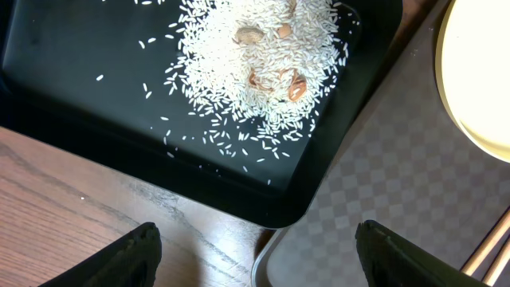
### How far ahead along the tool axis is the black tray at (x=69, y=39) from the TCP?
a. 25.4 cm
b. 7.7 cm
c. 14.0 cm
c. 14.0 cm

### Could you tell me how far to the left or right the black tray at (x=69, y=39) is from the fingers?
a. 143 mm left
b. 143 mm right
a. 143 mm left

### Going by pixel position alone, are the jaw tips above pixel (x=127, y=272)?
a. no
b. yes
b. yes

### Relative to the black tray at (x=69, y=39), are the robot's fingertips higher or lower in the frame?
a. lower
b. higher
a. lower

